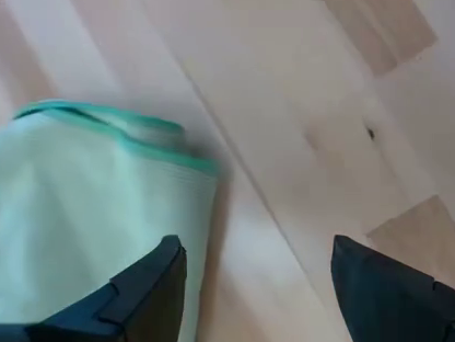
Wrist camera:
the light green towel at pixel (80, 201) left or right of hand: left
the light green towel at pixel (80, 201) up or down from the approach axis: down
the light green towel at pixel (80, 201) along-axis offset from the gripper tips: 4.2 inches
